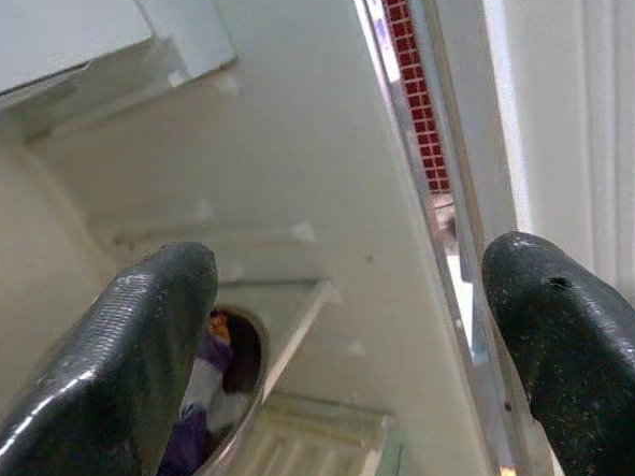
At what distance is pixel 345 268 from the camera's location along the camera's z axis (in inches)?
13.18

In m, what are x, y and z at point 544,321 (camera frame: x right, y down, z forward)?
(0.039, 0.014, 0.073)

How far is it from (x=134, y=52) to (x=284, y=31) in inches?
3.15

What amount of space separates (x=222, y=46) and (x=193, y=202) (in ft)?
0.45

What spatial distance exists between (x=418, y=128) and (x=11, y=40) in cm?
19.2

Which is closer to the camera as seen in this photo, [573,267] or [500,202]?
[573,267]

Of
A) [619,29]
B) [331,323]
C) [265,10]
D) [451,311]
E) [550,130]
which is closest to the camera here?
[619,29]

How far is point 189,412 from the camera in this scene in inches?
9.37

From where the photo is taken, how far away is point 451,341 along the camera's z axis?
1.113ft

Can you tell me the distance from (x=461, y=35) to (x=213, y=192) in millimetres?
212

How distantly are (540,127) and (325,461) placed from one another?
337mm

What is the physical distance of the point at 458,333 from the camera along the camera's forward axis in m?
0.34

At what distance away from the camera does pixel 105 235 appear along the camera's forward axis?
435 mm

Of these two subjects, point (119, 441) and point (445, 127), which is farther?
point (445, 127)

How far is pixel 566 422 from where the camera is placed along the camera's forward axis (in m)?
0.07

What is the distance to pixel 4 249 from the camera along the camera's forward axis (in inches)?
15.40

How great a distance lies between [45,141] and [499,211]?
0.38m

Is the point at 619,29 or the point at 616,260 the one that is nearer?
the point at 619,29

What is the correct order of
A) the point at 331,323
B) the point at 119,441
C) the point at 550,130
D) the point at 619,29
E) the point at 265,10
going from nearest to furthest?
the point at 119,441, the point at 619,29, the point at 550,130, the point at 265,10, the point at 331,323

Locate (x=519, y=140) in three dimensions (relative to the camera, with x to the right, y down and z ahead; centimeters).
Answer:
(9.9, -4.8, 21.2)

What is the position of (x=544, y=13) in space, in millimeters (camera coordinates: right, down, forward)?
(85, -85, 162)

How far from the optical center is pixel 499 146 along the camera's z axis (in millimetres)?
226

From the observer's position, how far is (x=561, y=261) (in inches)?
3.04
